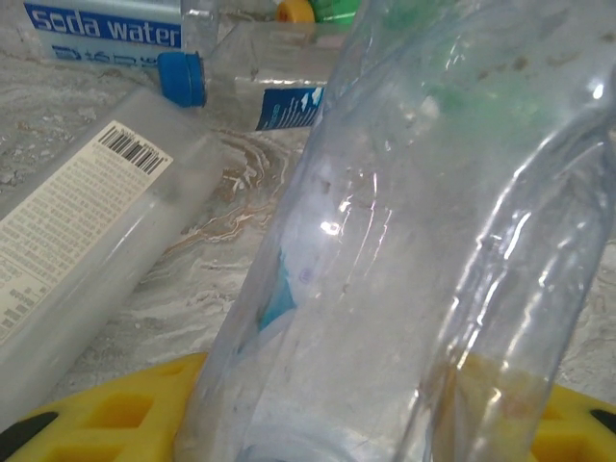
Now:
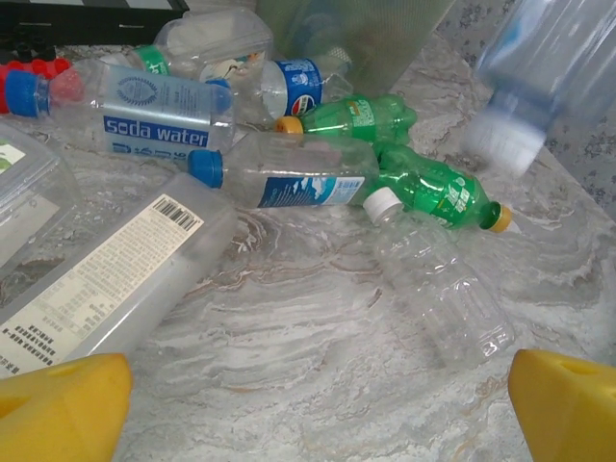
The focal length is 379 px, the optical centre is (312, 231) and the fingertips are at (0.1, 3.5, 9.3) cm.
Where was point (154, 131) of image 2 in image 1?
[104, 26]
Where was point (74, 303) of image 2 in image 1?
out of view
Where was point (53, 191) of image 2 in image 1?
out of view
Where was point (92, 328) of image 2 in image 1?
[16, 324]
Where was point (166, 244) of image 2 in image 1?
[120, 196]
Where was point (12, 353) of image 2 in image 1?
out of view
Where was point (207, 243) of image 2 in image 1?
[180, 190]
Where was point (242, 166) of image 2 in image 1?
[232, 74]
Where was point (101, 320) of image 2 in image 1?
[29, 312]
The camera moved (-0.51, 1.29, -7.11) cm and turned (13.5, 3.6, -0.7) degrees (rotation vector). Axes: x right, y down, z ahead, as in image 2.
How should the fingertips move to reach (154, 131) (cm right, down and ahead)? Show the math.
In image 1: (104, 26)
Lens distortion: small
Without the rotation = (104, 26) rotated by (-13.5, -3.6, 0.7) degrees = (95, 123)
Shift in x = 95 - 154 = -59 px
Pixels from centre = 95 - 312 = -217 px
Depth = (focal length · move right - pixels from centre · move ahead) / shift = (379 · (-0.51) - (-217) · (-7.11)) / (-59) = (-193.29 - 1542.87) / (-59) = -1736.16 / (-59) = 29.4 cm
Right of the camera = (x - centre x) · depth / focal length = (154 - 312) · 29.4 / 379 = -12.3 cm
Down from the camera = (y - centre y) · depth / focal length = (131 - 231) · 29.4 / 379 = -7.8 cm
From the fingertips = (right, down, depth) - fingertips = (-12.3, -7.8, 29.4) - (0.1, 3.5, 9.3) = (-12.4, -11.3, 20.1) cm
Between the fingers? no
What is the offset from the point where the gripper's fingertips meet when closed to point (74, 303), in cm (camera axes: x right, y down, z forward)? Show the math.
In image 1: out of view, so can't triangulate
Depth ≈ 19.0 cm
Right of the camera ≈ -12.1 cm
Down from the camera ≈ 3.7 cm
From the fingertips = (right, down, depth) - fingertips = (-12.1, 3.7, 19.0) - (0.1, 3.5, 9.3) = (-12.2, 0.2, 9.7) cm
Between the fingers? no
